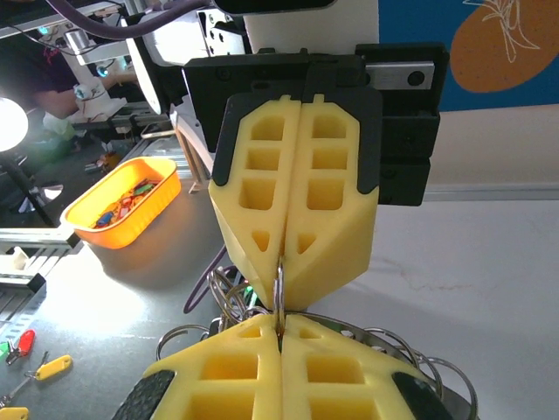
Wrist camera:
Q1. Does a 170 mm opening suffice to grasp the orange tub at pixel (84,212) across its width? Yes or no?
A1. no

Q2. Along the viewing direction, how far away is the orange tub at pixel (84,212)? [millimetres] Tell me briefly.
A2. Close to 720 mm.

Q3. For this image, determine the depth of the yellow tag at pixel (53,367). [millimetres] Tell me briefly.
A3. Close to 490 mm.

